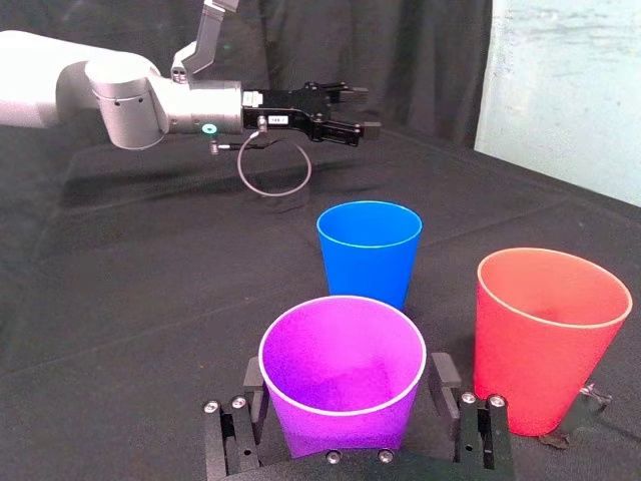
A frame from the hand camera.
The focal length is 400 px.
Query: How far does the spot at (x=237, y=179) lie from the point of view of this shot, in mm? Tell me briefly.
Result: The spot at (x=237, y=179) lies at roughly 551 millimetres from the camera.
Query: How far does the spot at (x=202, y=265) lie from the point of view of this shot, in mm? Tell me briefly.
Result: The spot at (x=202, y=265) lies at roughly 362 millimetres from the camera.
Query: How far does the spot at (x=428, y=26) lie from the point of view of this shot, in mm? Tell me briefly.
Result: The spot at (x=428, y=26) lies at roughly 854 millimetres from the camera.
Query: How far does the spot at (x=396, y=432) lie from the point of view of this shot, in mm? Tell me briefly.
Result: The spot at (x=396, y=432) lies at roughly 153 millimetres from the camera.
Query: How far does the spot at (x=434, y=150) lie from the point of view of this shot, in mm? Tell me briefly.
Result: The spot at (x=434, y=150) lies at roughly 634 millimetres from the camera.
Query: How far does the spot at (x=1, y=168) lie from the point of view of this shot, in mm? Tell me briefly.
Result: The spot at (x=1, y=168) lies at roughly 790 millimetres from the camera.
